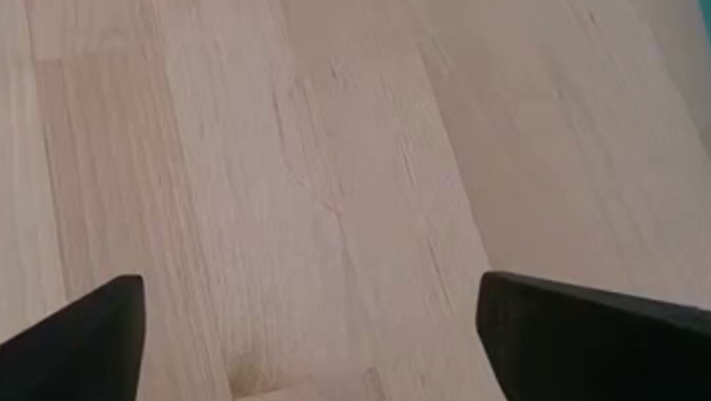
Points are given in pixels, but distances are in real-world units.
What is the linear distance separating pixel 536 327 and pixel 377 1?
0.621ft

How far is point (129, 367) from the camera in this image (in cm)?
9.4

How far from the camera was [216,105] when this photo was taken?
0.232 metres

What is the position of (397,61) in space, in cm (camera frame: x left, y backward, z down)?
(-1.5, -25.0, -5.2)

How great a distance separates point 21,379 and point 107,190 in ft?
0.530

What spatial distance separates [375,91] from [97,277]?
11.9 cm

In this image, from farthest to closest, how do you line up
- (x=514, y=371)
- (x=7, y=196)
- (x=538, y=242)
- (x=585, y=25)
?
(x=585, y=25)
(x=538, y=242)
(x=7, y=196)
(x=514, y=371)

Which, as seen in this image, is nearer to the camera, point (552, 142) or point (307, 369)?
point (307, 369)

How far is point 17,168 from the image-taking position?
0.696 feet

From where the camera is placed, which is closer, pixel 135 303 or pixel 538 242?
pixel 135 303

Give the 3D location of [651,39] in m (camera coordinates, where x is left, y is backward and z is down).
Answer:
(-0.114, -0.272, -0.063)

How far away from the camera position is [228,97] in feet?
0.767

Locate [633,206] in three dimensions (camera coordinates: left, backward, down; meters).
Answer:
(-0.098, -0.250, 0.002)

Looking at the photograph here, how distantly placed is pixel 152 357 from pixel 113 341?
126 millimetres

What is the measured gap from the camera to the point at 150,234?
214 mm

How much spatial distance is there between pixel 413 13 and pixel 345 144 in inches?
2.43

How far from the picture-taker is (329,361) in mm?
214

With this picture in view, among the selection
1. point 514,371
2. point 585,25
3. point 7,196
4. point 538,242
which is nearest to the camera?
point 514,371

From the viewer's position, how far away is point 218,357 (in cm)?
20.7

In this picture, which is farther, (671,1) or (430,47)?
(671,1)

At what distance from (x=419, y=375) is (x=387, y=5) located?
0.138 metres

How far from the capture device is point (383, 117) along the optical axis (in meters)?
0.242

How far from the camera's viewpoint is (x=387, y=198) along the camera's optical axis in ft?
0.766
